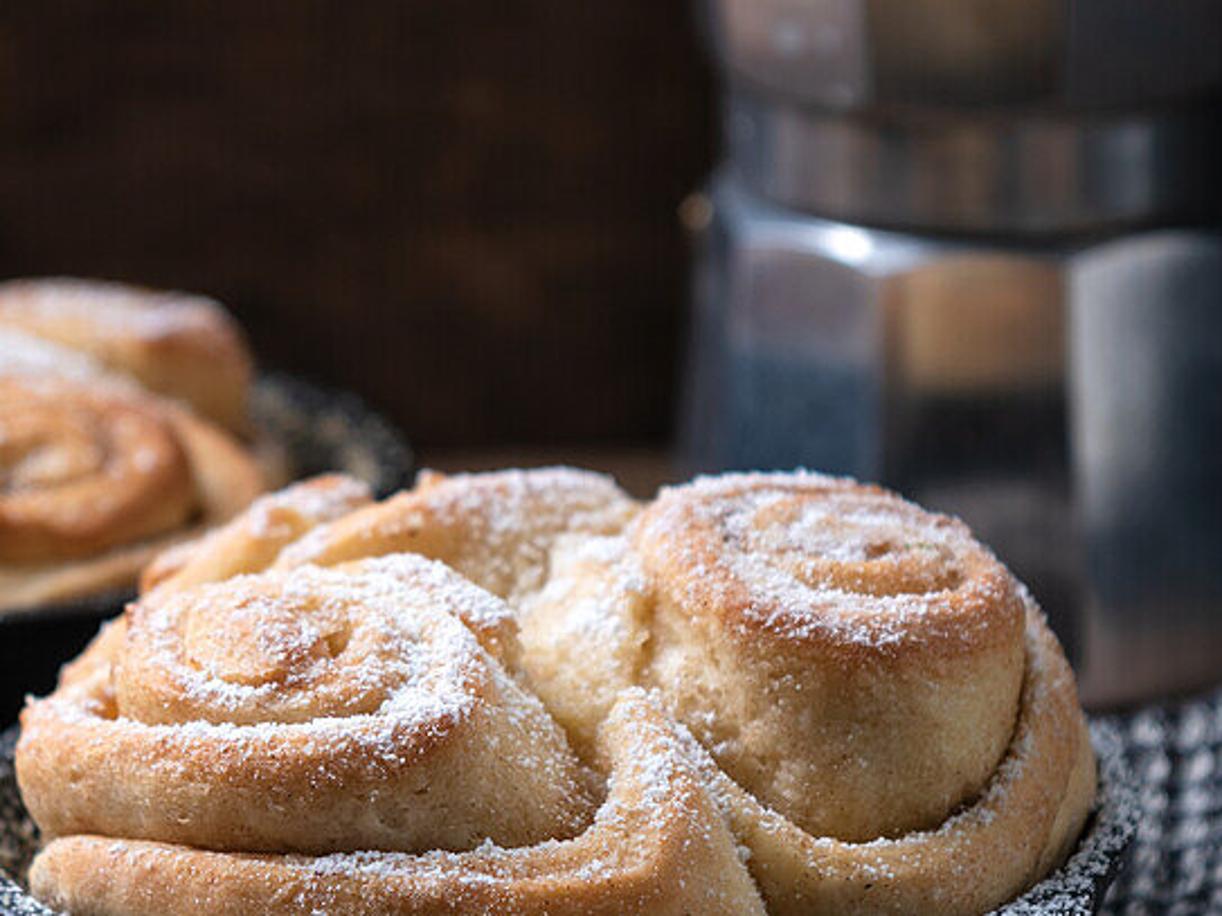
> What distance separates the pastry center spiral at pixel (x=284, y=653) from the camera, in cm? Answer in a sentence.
The pastry center spiral at pixel (x=284, y=653) appears at a camera distance of 55.4 cm.
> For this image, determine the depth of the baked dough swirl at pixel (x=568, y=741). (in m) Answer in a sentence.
In this image, the depth of the baked dough swirl at pixel (x=568, y=741) is roughly 0.561 m.
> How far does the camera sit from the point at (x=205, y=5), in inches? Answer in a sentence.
The estimated depth of the point at (x=205, y=5) from the camera is 35.9 in.
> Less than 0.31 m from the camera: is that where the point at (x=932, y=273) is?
Nope
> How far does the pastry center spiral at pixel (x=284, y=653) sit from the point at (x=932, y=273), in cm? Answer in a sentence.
The real-world distance between the point at (x=932, y=273) and the pastry center spiral at pixel (x=284, y=653) is approximately 20.1 cm.
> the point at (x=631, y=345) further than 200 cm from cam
Nope
